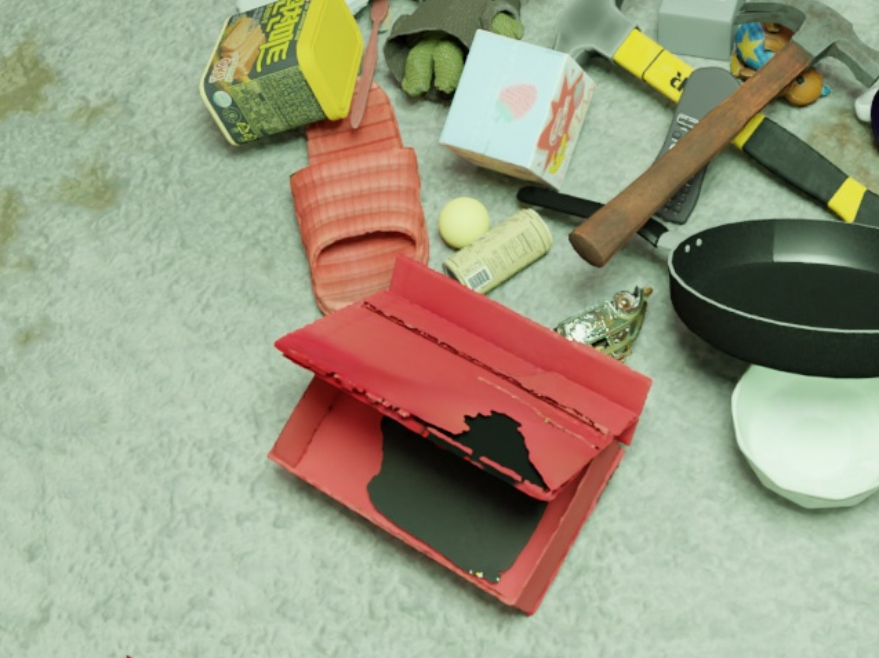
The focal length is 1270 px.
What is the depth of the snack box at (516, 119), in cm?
98.1
